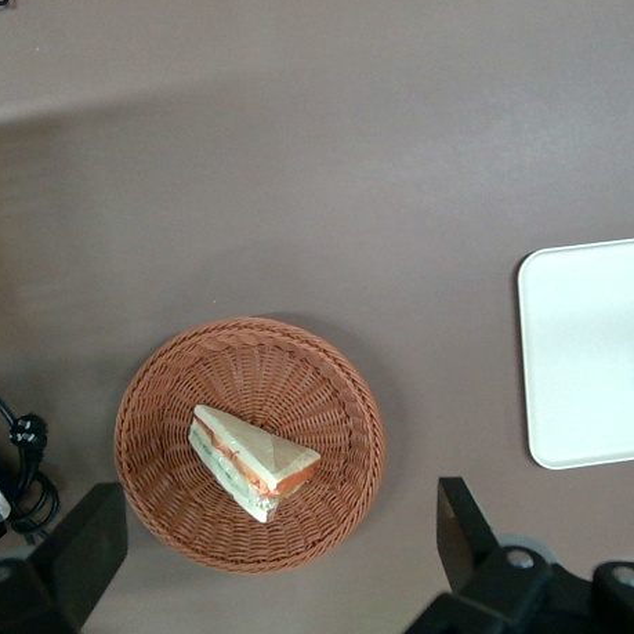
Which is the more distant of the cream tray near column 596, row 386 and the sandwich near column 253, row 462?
the cream tray

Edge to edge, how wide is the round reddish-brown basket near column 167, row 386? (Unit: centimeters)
about 29.1cm

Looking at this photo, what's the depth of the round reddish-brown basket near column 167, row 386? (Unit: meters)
about 0.602m

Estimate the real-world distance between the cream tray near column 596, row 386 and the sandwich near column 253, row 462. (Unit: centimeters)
about 40.6cm

